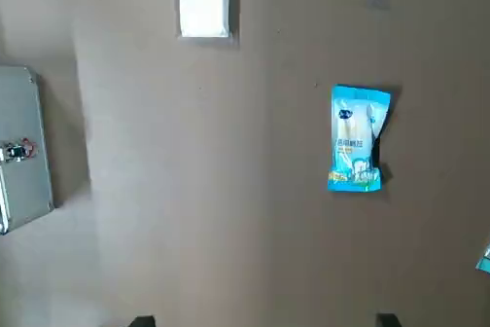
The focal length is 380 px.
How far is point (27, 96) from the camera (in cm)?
60.2
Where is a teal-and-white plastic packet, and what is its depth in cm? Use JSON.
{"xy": [359, 109], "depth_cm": 61.1}
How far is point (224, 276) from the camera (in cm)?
70.8
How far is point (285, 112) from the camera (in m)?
0.63
